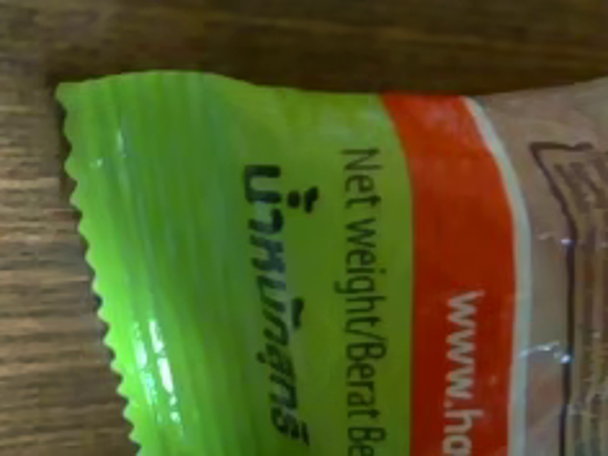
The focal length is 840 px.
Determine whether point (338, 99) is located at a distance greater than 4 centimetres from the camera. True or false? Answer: True
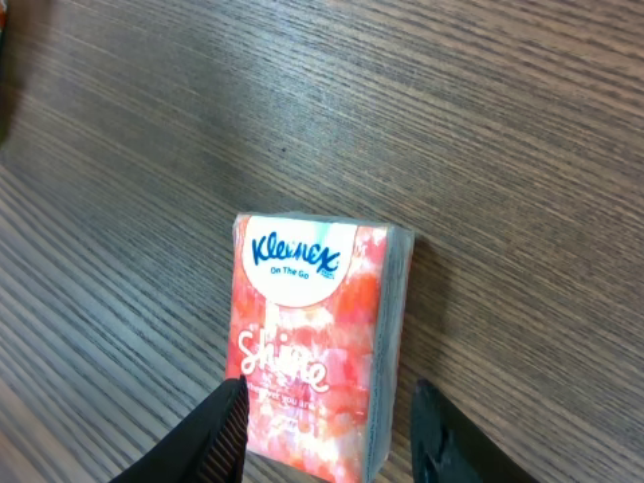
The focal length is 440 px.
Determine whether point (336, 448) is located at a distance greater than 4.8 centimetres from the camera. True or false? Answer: True
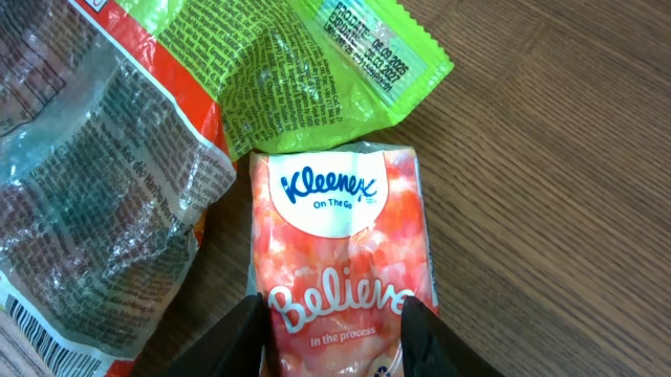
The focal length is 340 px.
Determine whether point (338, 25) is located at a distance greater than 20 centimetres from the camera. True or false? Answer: False
